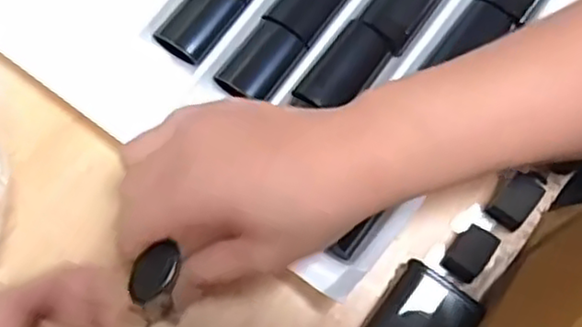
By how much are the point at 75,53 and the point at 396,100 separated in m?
0.226

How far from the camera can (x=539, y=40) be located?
0.312 m

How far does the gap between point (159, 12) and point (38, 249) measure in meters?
0.151

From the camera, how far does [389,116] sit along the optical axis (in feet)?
1.007

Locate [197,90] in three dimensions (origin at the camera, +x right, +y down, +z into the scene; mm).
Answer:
(-56, -43, 419)

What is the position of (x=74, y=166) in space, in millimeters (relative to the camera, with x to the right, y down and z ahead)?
(-119, 2, 391)

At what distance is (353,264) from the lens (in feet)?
1.193

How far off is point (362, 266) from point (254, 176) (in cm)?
9.9

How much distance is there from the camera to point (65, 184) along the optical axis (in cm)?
38.9

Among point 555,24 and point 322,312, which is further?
point 322,312

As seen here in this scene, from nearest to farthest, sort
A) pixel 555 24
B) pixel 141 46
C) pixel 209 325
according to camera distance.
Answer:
pixel 555 24 → pixel 209 325 → pixel 141 46

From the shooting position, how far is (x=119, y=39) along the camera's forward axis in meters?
0.437

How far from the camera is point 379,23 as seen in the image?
1.322 feet

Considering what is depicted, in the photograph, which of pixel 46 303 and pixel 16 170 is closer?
pixel 46 303

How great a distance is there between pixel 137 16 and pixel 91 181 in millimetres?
111

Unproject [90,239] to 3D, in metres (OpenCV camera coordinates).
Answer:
(-0.109, 0.041, 0.384)

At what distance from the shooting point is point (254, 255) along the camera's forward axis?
312mm

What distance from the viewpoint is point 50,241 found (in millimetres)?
383

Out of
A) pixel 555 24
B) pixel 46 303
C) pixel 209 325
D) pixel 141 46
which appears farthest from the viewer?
pixel 141 46

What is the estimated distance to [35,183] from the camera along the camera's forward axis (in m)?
0.388

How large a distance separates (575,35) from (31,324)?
0.255 metres

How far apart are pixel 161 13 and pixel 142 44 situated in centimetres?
2.8

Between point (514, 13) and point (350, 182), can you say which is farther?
point (514, 13)
